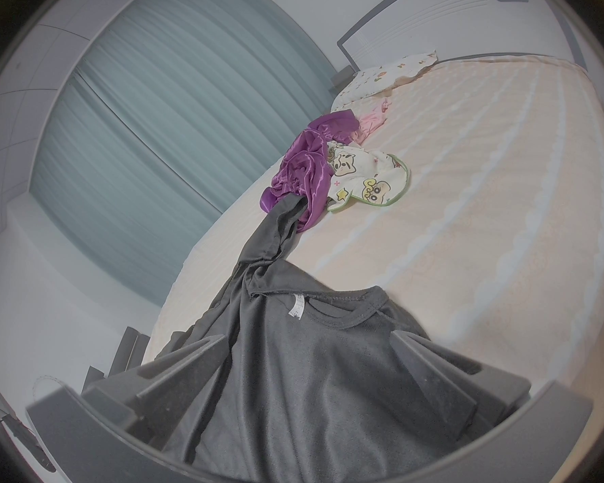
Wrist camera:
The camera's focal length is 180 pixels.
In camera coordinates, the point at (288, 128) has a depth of 140.7 cm.
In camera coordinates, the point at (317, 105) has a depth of 137.1 cm.
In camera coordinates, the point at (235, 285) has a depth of 31.4 cm.
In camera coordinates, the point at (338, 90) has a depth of 132.1 cm.
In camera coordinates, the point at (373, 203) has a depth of 23.1 cm.
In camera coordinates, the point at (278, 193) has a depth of 39.0 cm.
